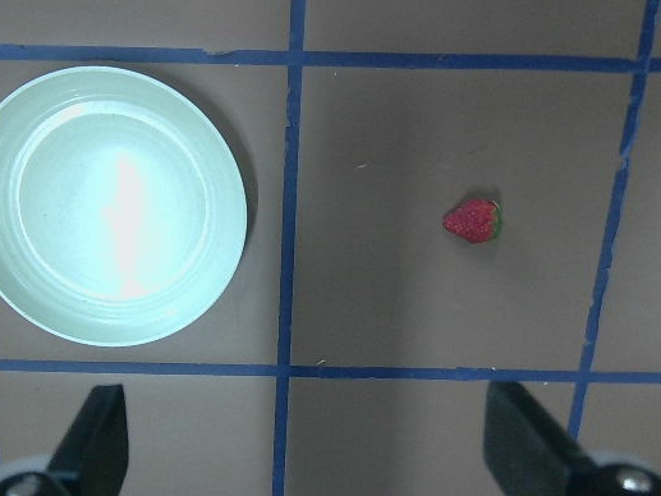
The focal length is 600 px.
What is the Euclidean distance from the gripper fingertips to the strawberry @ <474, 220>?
Around 294 mm.
